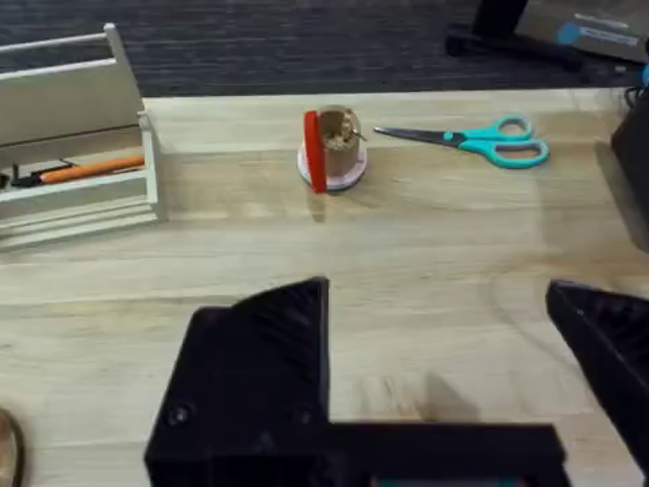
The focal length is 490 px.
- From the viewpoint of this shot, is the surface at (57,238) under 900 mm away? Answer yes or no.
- yes
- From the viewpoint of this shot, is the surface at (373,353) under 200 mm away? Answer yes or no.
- no
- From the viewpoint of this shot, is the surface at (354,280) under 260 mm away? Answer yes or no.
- no
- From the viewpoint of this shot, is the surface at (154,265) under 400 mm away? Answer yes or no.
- no
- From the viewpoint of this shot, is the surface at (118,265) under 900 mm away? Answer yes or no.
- yes
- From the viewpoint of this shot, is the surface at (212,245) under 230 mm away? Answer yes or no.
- no
